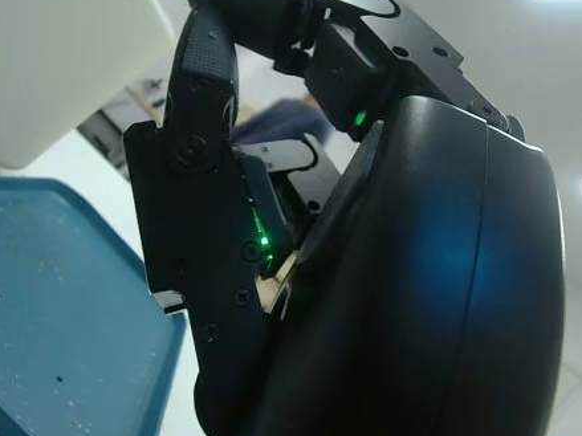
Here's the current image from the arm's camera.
What is the distance between the camera and the surface at x=163, y=322? Write numbers in words. thirty-four centimetres
depth of the surface at x=125, y=208
Write numbers in words. fifty centimetres
what's the real distance the surface at x=12, y=382 to the surface at x=43, y=40
Write numbers in words. eighteen centimetres
Measure the straight-line distance from the surface at x=125, y=208 to the surface at x=0, y=194. Write numbers in words. twenty-four centimetres
What depth would a depth sensor at the camera report for the surface at x=106, y=296? Write numbers in words. twenty-nine centimetres
In the actual world, the surface at x=163, y=322 is how far from the surface at x=69, y=420? Write numbers in words. sixteen centimetres
Which has the larger depth value, the surface at x=12, y=382 or the surface at x=0, y=194? the surface at x=0, y=194
For the surface at x=43, y=40 and the surface at x=69, y=420, how much farther from the camera is the first? Write numbers in words. four centimetres
